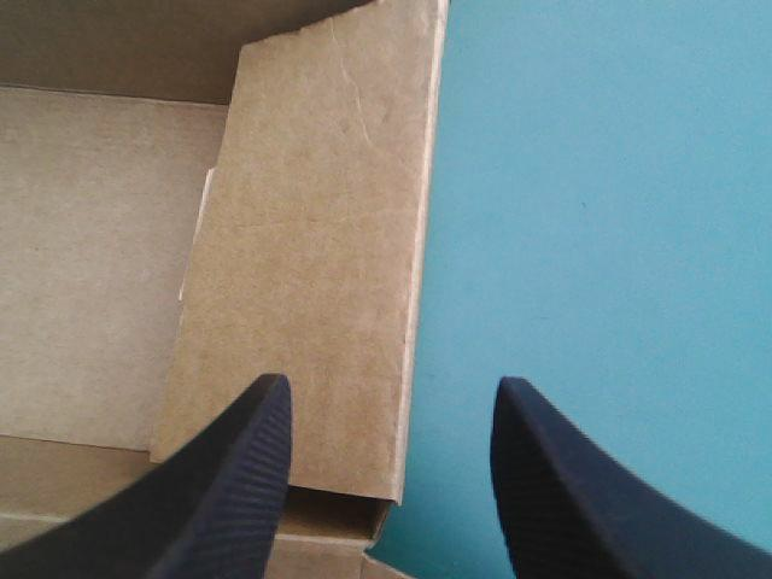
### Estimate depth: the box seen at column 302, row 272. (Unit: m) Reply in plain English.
The camera depth at the box is 0.207 metres.

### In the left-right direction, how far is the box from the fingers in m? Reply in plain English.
The arm's lateral step to align the jaws with the box is 0.030 metres to the left.

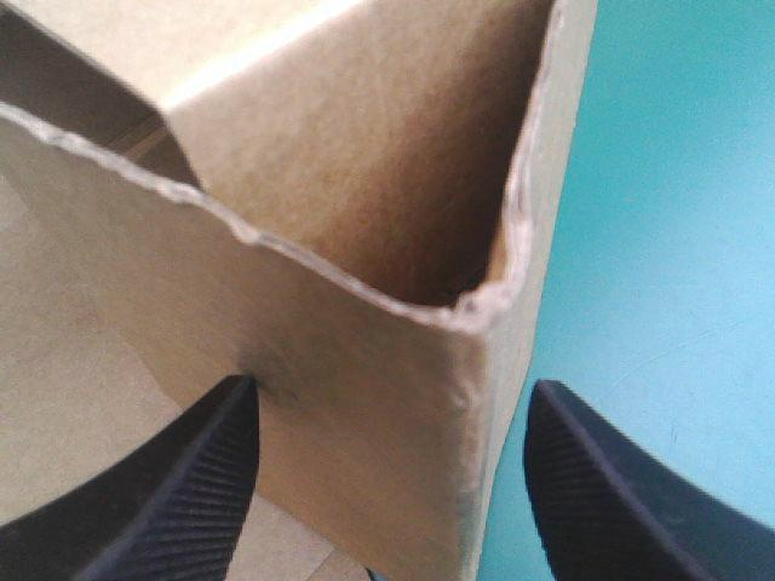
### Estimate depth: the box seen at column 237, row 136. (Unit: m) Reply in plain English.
The camera depth at the box is 0.082 metres.

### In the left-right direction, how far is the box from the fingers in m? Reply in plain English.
The arm's lateral step to align the jaws with the box is 0.021 metres to the left.

